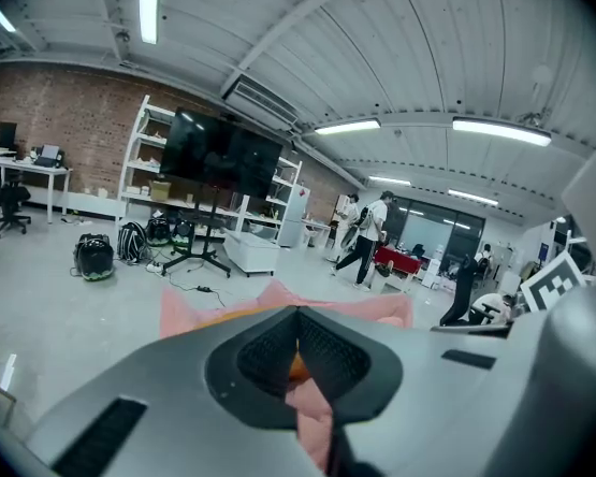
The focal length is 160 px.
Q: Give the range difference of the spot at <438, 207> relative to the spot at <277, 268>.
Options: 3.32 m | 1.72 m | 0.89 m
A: 1.72 m
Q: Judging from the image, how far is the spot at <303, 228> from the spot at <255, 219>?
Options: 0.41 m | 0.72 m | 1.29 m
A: 1.29 m
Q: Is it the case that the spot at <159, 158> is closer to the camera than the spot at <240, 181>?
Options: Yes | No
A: No
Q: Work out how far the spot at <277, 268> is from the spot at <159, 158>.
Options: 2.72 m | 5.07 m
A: 2.72 m
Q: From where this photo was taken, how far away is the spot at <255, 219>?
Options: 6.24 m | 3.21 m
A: 3.21 m
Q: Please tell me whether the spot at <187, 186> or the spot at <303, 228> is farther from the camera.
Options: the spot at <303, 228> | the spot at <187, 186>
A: the spot at <303, 228>
